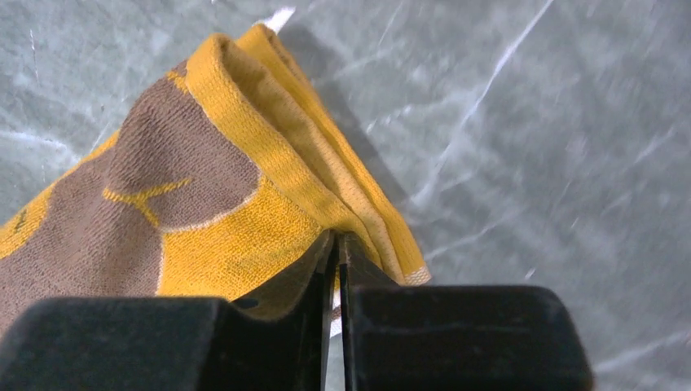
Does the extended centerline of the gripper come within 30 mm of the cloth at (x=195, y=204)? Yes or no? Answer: No.
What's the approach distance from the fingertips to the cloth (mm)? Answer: ~9 mm.
